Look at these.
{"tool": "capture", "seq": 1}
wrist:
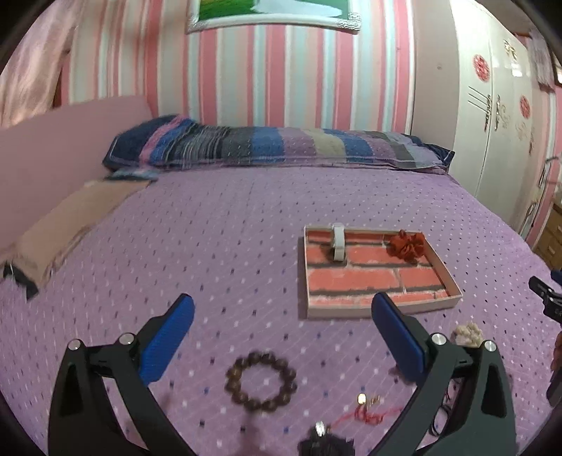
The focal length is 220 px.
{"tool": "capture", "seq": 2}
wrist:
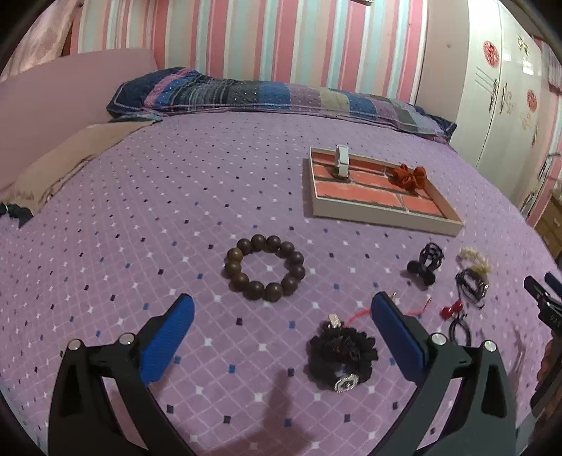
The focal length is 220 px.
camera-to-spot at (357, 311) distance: 221 mm
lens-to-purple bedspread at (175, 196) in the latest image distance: 363 mm
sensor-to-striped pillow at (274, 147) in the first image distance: 1056 mm
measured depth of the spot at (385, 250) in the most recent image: 300 mm
